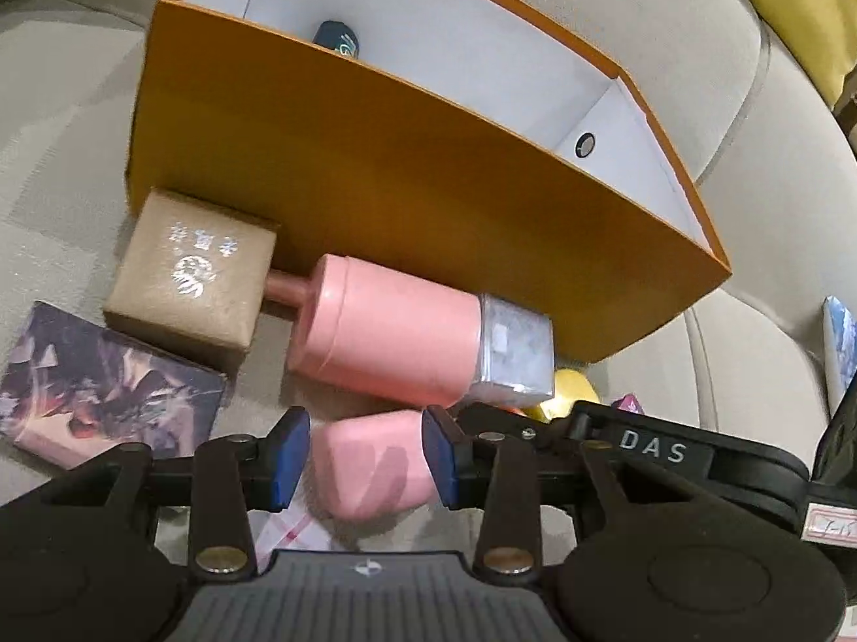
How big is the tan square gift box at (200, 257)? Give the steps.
Physical span ≈ 5.4 cm
Endpoints: (168, 349), (219, 207)
Apparent span = √((219 − 168)² + (349 − 207)²) = 151 px
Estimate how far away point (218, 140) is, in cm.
15.7
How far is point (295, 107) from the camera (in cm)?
14.6
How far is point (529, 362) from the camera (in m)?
0.205
